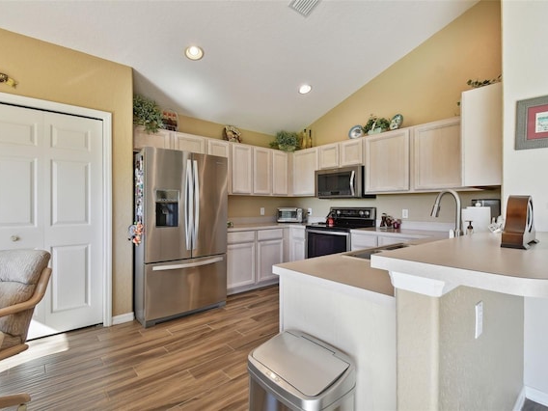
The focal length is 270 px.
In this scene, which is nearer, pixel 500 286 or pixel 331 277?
pixel 500 286

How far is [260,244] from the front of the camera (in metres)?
3.88

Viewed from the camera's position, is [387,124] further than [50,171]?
Yes

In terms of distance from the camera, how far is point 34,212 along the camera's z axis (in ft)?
7.89

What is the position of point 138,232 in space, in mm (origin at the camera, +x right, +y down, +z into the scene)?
(-1375, 269, 2739)

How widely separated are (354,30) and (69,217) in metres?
3.46

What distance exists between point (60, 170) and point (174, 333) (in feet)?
6.11

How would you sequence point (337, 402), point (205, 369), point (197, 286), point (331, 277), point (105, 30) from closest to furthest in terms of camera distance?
point (337, 402) < point (331, 277) < point (205, 369) < point (105, 30) < point (197, 286)

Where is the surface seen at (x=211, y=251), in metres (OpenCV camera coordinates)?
(-0.73, 0.54, 3.17)

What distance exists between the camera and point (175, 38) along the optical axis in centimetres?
261

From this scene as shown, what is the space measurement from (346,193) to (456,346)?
292 cm

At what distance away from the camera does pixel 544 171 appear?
1678 millimetres

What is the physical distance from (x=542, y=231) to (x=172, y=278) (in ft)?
9.91

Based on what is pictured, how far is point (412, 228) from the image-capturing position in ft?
11.3

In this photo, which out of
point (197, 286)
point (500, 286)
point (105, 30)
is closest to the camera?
point (500, 286)

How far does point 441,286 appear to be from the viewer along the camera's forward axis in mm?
738

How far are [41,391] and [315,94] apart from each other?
13.5 ft

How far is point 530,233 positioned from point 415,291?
2.21ft

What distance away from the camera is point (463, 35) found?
3019 millimetres

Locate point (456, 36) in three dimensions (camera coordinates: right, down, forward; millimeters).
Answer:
(2052, -1903, 3072)

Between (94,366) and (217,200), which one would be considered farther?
(217,200)

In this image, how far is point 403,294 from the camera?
32.9 inches

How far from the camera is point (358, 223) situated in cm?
394
